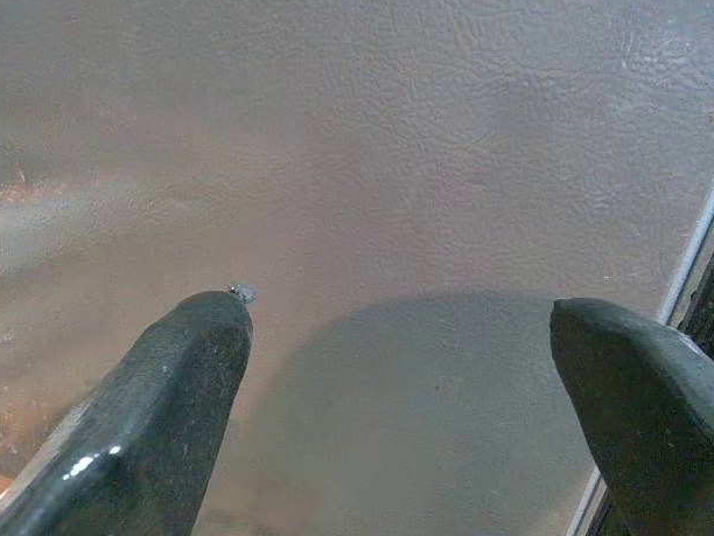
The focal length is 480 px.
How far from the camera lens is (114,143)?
0.746 feet

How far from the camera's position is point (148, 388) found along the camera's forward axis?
0.203 ft

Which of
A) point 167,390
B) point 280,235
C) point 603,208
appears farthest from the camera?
point 280,235

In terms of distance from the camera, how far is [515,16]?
157 mm

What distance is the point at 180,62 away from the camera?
200 millimetres

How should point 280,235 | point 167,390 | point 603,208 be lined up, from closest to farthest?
point 167,390, point 603,208, point 280,235

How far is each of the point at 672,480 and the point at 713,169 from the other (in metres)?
0.13

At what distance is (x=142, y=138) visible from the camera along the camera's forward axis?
22.1cm

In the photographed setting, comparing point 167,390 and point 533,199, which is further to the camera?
point 533,199

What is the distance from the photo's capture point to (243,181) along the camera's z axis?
213 millimetres

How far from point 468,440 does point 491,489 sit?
29 millimetres

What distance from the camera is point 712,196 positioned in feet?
0.52

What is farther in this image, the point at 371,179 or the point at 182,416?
the point at 371,179

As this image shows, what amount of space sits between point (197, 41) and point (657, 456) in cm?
20.5

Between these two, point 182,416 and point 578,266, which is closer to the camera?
point 182,416

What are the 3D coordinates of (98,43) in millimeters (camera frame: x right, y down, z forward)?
(-113, -98, 209)

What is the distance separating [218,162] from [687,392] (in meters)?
0.20

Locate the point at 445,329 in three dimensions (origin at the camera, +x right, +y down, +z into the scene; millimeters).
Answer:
(38, 27, 208)

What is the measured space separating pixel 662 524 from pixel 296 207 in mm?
171

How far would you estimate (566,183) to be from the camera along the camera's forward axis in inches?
6.68

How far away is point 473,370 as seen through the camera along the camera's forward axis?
21.1 centimetres

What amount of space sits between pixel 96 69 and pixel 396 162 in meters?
0.14

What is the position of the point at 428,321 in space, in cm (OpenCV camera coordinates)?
(3.2, 2.4, 21.0)
